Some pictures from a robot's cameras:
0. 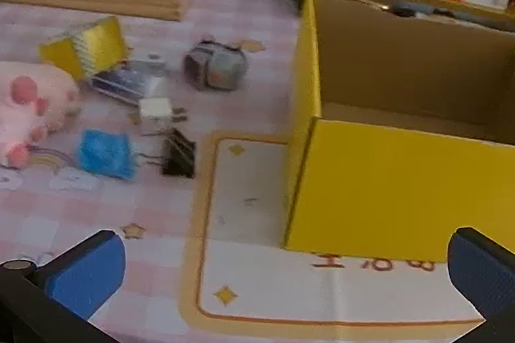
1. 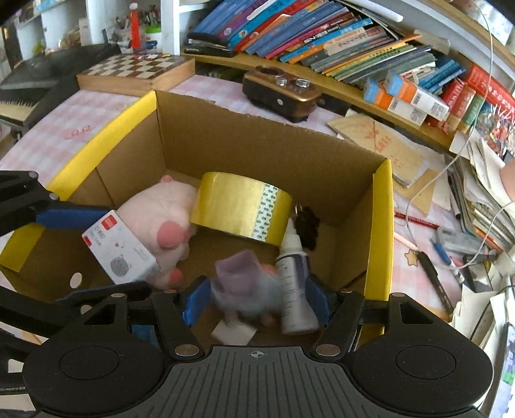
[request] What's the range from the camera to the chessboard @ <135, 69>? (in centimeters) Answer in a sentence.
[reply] The distance from the camera to the chessboard @ <135, 69> is 38.1 cm.
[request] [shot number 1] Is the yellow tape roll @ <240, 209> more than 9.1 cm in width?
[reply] no
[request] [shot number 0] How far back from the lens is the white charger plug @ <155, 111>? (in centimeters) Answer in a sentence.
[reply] The photo places the white charger plug @ <155, 111> at a depth of 42.4 cm.
